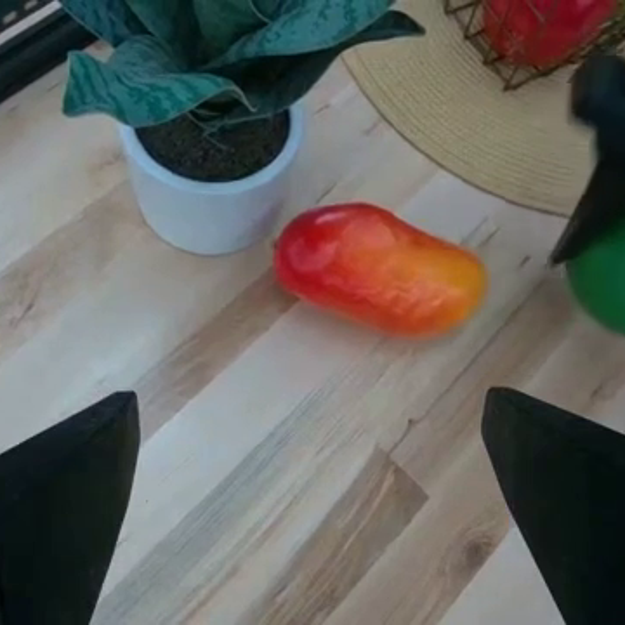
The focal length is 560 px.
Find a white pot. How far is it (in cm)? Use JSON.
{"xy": [210, 217], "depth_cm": 29.9}
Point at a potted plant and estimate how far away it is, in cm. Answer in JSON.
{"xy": [203, 171], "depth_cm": 28.2}
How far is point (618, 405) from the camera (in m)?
0.340
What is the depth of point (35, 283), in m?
0.328
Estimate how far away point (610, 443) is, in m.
0.078
